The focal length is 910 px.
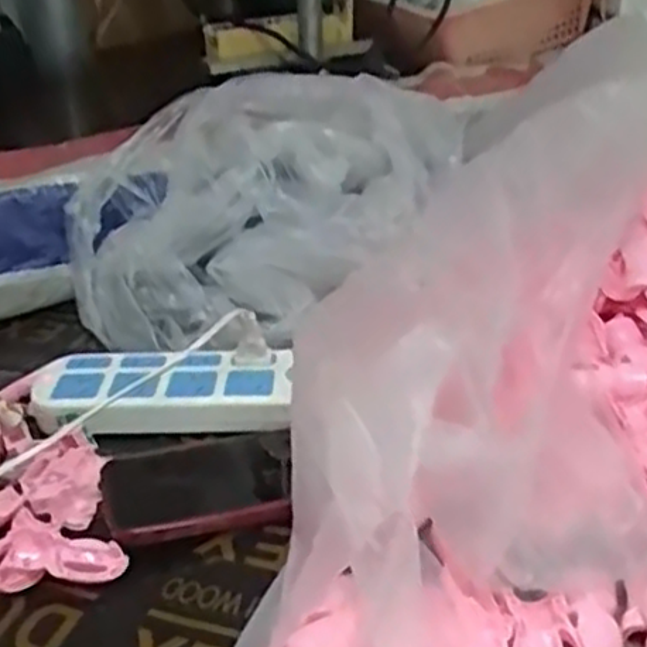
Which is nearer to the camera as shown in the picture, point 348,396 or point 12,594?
point 348,396

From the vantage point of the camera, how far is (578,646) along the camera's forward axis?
459mm

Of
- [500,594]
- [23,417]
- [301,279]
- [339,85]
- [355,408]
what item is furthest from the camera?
[339,85]

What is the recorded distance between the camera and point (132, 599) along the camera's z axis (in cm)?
51.4

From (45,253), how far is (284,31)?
1.551 ft

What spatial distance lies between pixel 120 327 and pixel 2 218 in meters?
0.15

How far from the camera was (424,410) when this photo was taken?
16.52 inches

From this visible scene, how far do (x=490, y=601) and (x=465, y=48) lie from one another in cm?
77.2

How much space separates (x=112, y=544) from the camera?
20.84 inches

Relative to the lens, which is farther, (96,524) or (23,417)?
(23,417)

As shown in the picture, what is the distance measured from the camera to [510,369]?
1.861 ft

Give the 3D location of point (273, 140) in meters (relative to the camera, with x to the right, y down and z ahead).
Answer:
(-0.041, -0.150, 0.753)

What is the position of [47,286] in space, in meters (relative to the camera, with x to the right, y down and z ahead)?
(-0.242, -0.033, 0.794)

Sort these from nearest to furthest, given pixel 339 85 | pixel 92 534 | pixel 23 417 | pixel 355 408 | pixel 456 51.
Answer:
pixel 355 408, pixel 92 534, pixel 23 417, pixel 339 85, pixel 456 51

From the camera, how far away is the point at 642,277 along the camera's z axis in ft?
2.13

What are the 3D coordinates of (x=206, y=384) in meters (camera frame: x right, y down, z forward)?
(-0.086, 0.045, 0.669)

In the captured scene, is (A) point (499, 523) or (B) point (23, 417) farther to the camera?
(B) point (23, 417)

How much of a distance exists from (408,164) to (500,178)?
169 millimetres

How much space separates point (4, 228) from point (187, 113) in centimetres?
18.4

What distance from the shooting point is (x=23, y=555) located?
52.0 cm

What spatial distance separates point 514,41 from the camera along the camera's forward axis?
3.672 ft

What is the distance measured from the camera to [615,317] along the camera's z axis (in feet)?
2.19

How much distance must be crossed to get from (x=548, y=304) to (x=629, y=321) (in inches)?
4.88
